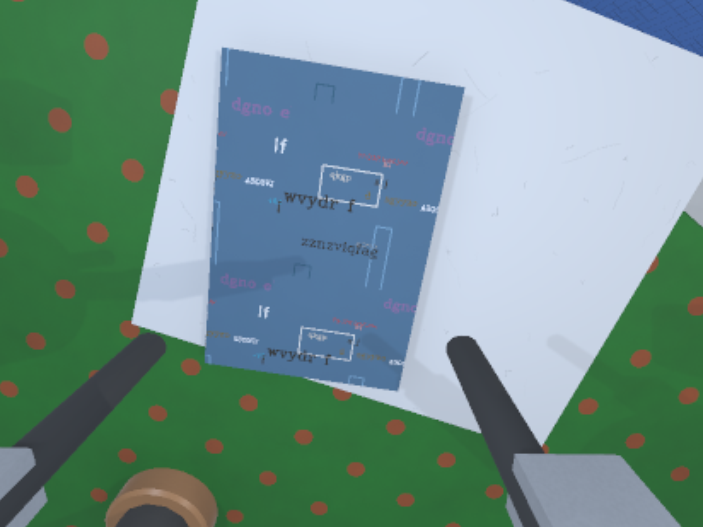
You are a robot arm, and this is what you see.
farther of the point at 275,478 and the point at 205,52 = The point at 275,478.
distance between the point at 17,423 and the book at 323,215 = 33 centimeters.
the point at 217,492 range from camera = 33 centimeters.
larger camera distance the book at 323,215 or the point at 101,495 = The point at 101,495.
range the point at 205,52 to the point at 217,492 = 36 centimeters.
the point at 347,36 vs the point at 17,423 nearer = The point at 347,36.
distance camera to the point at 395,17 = 20 centimeters.
